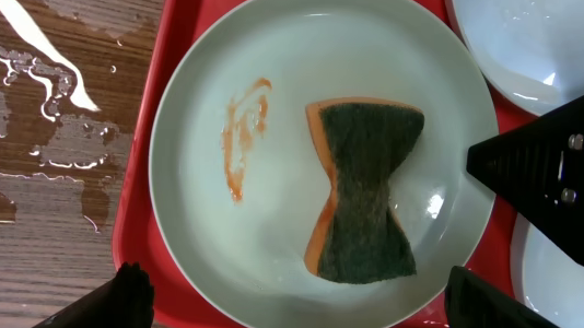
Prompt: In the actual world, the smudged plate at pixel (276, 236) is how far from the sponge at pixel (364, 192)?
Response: 60 mm

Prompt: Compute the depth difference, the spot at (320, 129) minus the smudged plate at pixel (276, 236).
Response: -29 mm

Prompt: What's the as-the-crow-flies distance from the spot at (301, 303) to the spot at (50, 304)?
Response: 131 mm

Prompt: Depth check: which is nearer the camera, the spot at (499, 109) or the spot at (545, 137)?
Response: the spot at (545, 137)

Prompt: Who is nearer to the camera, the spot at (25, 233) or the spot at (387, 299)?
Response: the spot at (25, 233)

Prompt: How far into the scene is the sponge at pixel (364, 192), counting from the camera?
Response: 164 mm

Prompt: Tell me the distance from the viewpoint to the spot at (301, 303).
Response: 201 mm

